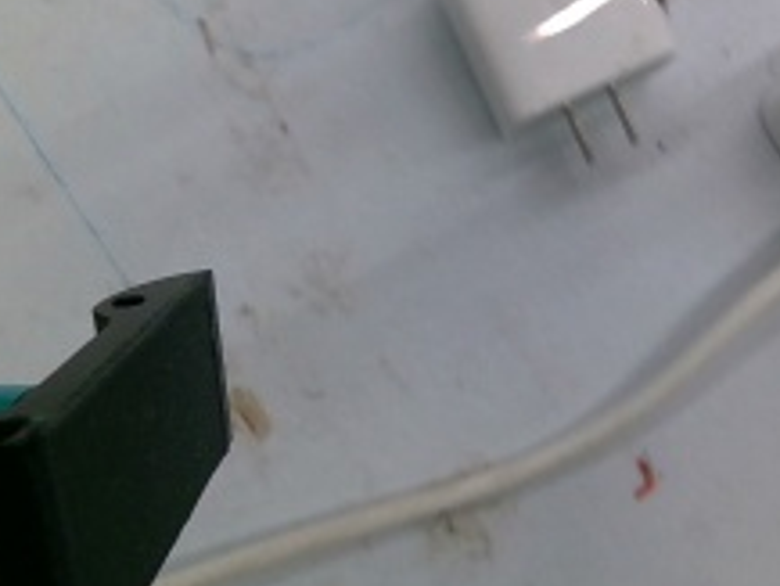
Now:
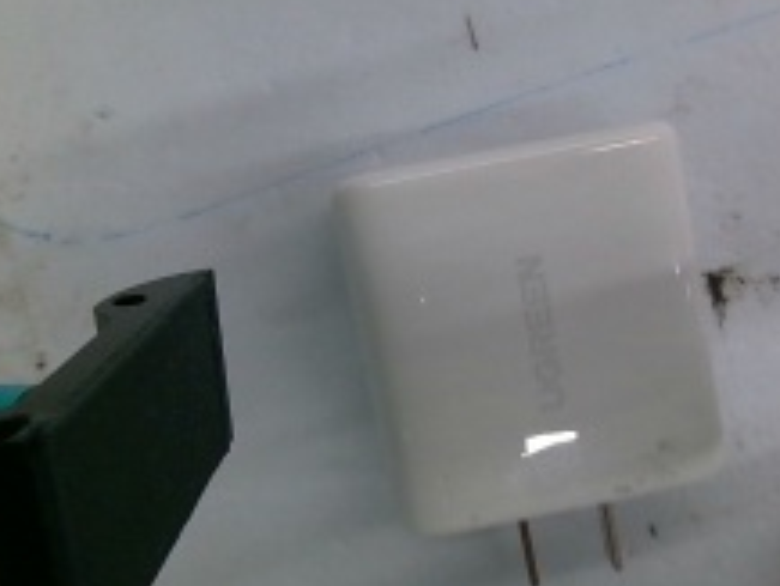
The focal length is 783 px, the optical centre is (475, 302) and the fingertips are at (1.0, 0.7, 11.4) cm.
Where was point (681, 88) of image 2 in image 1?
out of view
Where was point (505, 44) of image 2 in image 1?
out of view
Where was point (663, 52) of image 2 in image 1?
out of view
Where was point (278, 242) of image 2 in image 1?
[404, 27]
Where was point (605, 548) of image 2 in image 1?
[624, 130]
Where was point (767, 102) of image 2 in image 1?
out of view
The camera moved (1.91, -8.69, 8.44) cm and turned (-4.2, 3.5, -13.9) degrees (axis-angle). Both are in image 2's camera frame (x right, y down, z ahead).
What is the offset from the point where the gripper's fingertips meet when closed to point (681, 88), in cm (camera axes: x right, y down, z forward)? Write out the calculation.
Match in image 1: out of view, so can't triangulate
Depth ≈ 12.7 cm
Right of the camera = (x − centre x) × depth / focal length = (681 − 475) × 12.7 / 783 = 3.3 cm
Down from the camera = (y − centre y) × depth / focal length = (88 − 302) × 12.7 / 783 = -3.5 cm
From the fingertips = (right, down, depth) − fingertips = (3.3, -3.5, 12.7) − (1.0, 0.7, 11.4) = (2.3, -4.2, 1.3) cm
Would the fingertips close on that exact spot? no
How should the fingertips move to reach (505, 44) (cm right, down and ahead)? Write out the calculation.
Match in image 1: out of view, so can't triangulate
Depth ≈ 12.5 cm
Right of the camera = (x − centre x) × depth / focal length = (505 − 475) × 12.5 / 783 = 0.5 cm
Down from the camera = (y − centre y) × depth / focal length = (44 − 302) × 12.5 / 783 = -4.1 cm
From the fingertips = (right, down, depth) − fingertips = (0.5, -4.1, 12.5) − (1.0, 0.7, 11.4) = (-0.5, -4.8, 1.1) cm
Would the fingertips close on that exact spot? no
